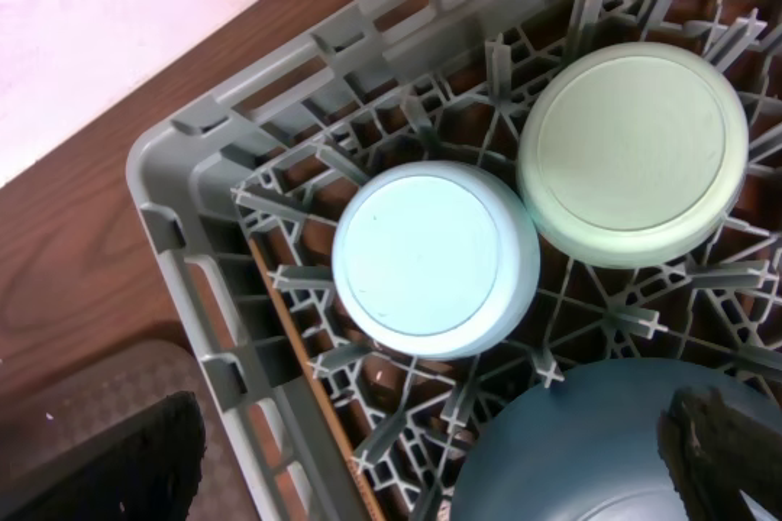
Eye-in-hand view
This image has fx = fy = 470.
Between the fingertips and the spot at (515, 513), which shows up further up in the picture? The fingertips.
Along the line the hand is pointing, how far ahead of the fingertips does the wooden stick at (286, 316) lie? About 0.209 m.
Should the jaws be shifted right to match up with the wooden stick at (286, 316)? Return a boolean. False
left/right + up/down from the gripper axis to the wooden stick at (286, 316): Left by 0.098 m, then down by 0.102 m.
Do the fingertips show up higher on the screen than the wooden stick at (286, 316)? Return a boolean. False.
